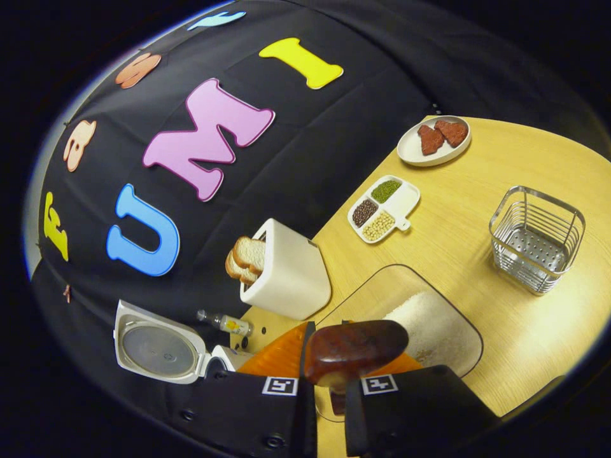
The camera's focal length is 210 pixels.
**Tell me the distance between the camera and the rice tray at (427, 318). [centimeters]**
Approximately 21.7 centimeters

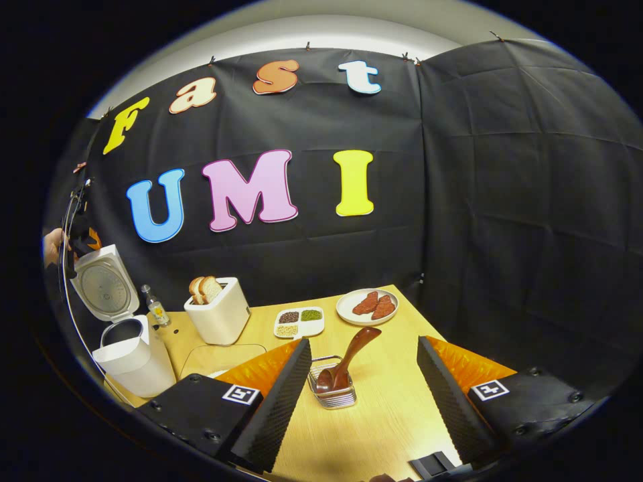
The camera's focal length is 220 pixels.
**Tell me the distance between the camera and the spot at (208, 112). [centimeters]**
Approximately 64.6 centimeters

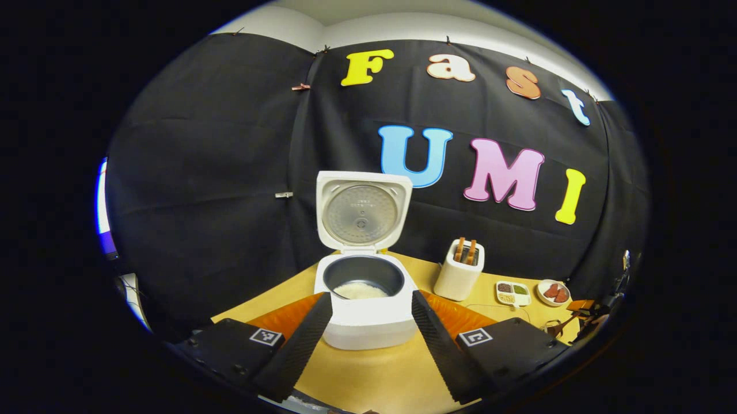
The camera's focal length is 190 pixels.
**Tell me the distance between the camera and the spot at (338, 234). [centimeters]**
Approximately 49.0 centimeters

